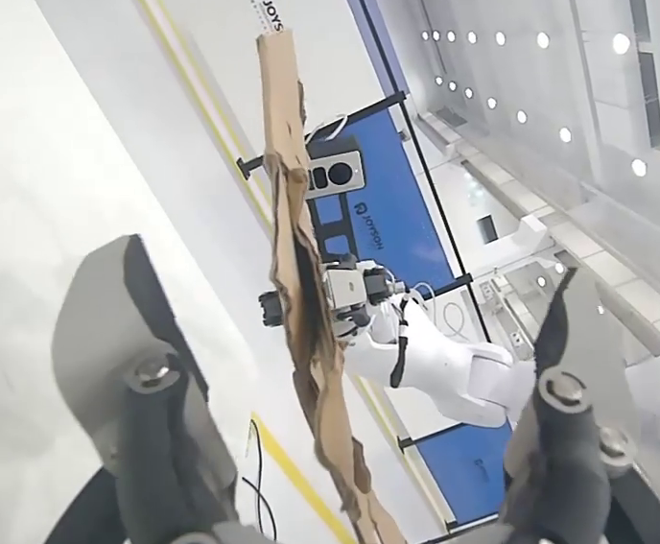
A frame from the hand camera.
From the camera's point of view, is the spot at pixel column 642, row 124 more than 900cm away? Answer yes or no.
no

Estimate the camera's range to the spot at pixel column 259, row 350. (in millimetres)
2246mm

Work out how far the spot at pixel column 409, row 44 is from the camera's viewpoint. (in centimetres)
703.9cm

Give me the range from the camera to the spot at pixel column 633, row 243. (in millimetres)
5243mm

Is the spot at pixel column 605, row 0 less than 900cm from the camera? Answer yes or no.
yes

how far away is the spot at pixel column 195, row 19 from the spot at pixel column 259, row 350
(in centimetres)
190.0cm

